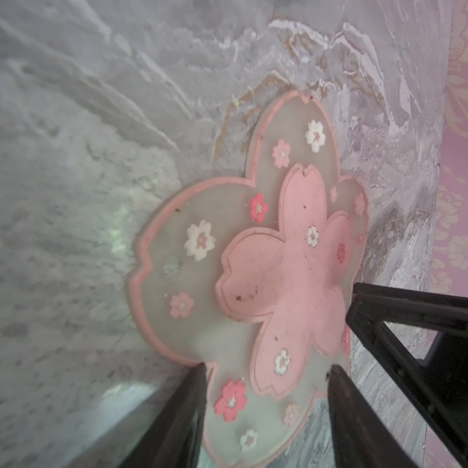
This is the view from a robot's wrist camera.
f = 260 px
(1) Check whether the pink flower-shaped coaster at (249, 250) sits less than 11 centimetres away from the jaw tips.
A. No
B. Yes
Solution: B
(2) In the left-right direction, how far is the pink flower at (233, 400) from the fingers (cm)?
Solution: left 1.4 centimetres
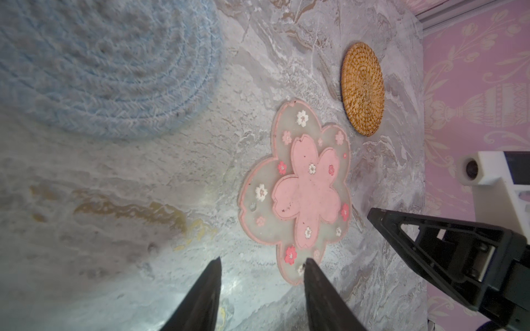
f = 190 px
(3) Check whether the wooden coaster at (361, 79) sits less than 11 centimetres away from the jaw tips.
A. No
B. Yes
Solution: A
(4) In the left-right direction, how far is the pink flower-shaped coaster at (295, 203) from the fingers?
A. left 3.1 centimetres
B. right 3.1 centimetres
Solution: B
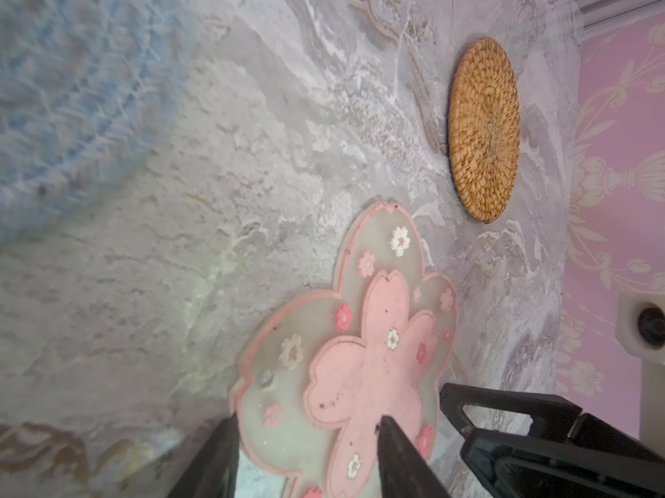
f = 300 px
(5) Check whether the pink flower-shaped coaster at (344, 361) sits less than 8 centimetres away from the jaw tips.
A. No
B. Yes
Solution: B
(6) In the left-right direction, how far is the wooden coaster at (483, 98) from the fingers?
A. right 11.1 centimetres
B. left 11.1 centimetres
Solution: A
